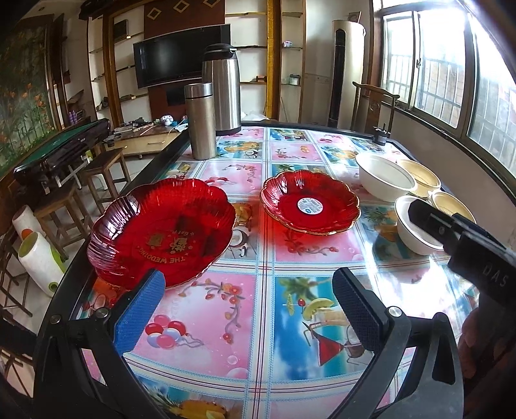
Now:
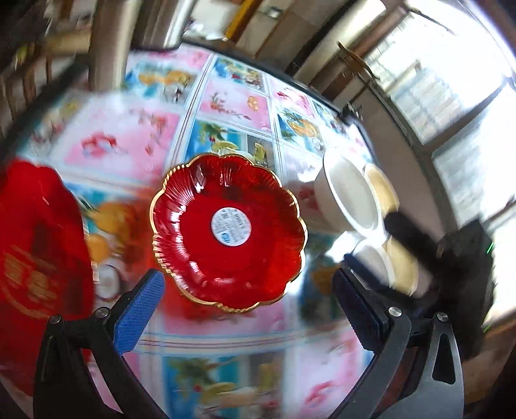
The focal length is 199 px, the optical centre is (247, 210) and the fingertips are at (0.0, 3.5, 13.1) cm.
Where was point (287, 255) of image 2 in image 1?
[349, 211]
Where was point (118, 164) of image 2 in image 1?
[232, 188]
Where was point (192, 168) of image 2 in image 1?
[278, 178]
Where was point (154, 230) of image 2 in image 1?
[264, 201]
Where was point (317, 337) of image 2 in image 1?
[393, 269]
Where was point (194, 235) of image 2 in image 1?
[288, 211]
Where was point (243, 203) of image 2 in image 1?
[313, 194]
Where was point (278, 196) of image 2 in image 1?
[333, 183]
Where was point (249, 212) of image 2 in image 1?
[319, 197]
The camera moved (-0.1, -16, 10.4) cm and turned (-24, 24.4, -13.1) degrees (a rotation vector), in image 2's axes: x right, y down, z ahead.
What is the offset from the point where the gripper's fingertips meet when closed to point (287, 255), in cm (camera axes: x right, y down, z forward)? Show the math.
Match in image 1: (349, 211)
Lens distortion: small
Without the rotation = (349, 211) rotated by (24, -24.4, 13.1) degrees = (266, 141)
Parallax in y = 141 - 255 = -114 px
Pixels from centre = 141 - 210 = -69 px
Depth = (focal length * move down - pixels from centre * move ahead) / parallax = (199 * (-16) - (-69) * 10.4) / (-114) = (-3184 - (-717.6)) / (-114) = -2466.4 / (-114) = 21.6 cm
Right of the camera = (x - centre x) * depth / focal length = (287 - 247) * 21.6 / 199 = 4.3 cm
Down from the camera = (y - centre y) * depth / focal length = (255 - 210) * 21.6 / 199 = 4.9 cm
Offset = (right, down, depth) - fingertips = (4.3, 4.9, 21.6) - (0.0, 3.5, 13.1) = (4.3, 1.4, 8.5) cm
Between the fingers? no
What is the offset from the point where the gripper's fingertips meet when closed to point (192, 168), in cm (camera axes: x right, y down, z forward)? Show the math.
Match in image 1: (278, 178)
Lens distortion: small
Without the rotation = (278, 178) rotated by (24, -24.4, 13.1) degrees = (208, 77)
Parallax in y = 77 - 168 = -91 px
Pixels from centre = 77 - 210 = -133 px
Depth = (focal length * move down - pixels from centre * move ahead) / parallax = (199 * (-16) - (-133) * 10.4) / (-91) = (-3184 - (-1383.2)) / (-91) = -1800.8 / (-91) = 19.8 cm
Right of the camera ~ -5.8 cm
Down from the camera ~ -4.4 cm
Offset = (right, down, depth) - fingertips = (-5.8, -4.4, 19.8) - (0.0, 3.5, 13.1) = (-5.8, -7.9, 6.7) cm
Between the fingers? no
